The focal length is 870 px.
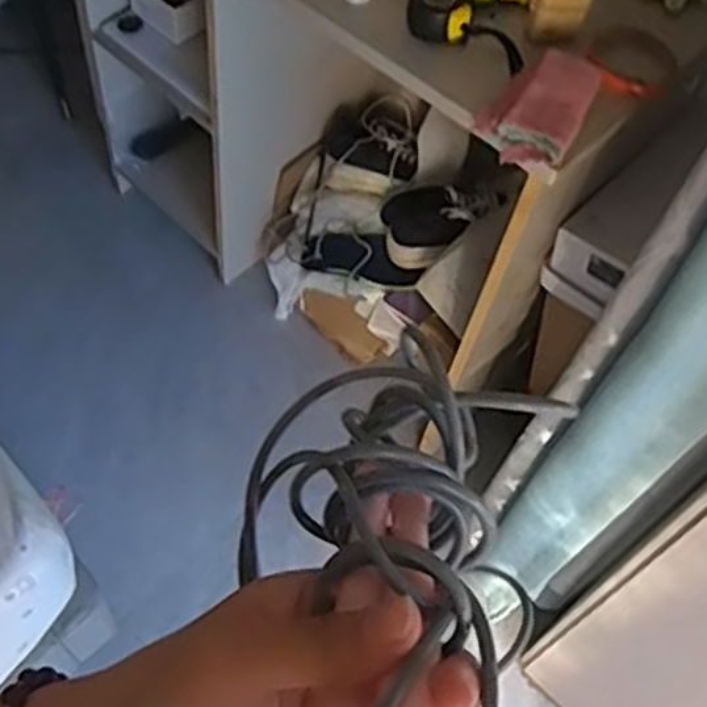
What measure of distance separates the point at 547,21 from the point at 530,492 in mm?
548

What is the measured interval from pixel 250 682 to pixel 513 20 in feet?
3.11

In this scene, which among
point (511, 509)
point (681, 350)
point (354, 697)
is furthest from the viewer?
point (511, 509)

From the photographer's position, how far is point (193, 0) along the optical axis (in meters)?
1.38

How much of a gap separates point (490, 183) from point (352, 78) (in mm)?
298

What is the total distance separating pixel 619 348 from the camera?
0.88m

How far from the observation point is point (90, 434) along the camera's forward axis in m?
1.45

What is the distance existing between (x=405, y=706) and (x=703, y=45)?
98.6cm

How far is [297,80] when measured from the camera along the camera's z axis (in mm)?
1391

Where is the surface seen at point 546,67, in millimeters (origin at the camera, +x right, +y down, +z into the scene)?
(197, -296, 930)

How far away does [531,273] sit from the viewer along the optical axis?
46.30 inches

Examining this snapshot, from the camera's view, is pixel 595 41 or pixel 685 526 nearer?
pixel 685 526

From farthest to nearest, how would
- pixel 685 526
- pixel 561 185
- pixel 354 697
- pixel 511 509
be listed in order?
1. pixel 511 509
2. pixel 561 185
3. pixel 685 526
4. pixel 354 697

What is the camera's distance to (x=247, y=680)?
0.787 ft

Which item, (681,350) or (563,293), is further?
(563,293)

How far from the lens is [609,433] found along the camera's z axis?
93.2 cm

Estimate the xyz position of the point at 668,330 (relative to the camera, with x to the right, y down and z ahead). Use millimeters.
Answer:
(270, -20, 792)

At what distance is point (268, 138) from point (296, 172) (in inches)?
5.58

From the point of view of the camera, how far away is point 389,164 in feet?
5.00

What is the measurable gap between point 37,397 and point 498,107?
1.01 m

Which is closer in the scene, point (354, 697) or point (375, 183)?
point (354, 697)

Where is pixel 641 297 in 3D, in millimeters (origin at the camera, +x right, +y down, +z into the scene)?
(259, -51, 828)

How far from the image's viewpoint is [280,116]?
4.697 ft
